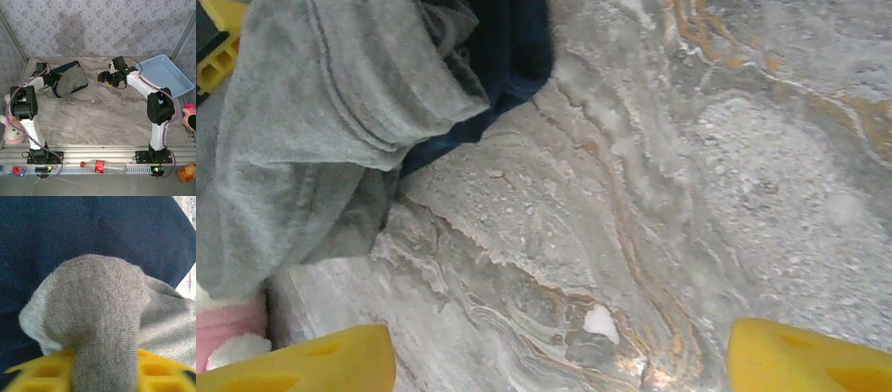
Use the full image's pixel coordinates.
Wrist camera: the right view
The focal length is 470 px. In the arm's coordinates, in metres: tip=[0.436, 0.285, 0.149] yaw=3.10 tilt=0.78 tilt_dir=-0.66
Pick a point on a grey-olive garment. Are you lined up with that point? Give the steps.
Grey-olive garment: at (305, 97)
Going straight down, the gripper lands at: (749, 245)
Offset right in the image ≈ -0.149 m
Offset up in the image ≈ 0.065 m
Image right, in the arm's axes = (cos(yaw), sin(yaw)) = (cos(3.10), sin(3.10)) = (-0.999, 0.042)
Image up, in the arm's axes = (-sin(yaw), cos(yaw)) = (-0.042, -0.999)
Move = offset right × image right + offset up × image up = -0.149 × (-0.999, 0.042) + 0.065 × (-0.042, -0.999) = (0.146, -0.071) m
Target = tip + move = (0.436, 0.285) + (0.146, -0.071) = (0.582, 0.214) m
Distance to move = √(0.146² + (-0.071)²) = 0.162 m
Lined up (within 0.02 m)? 0.162 ≥ 0.02, so no
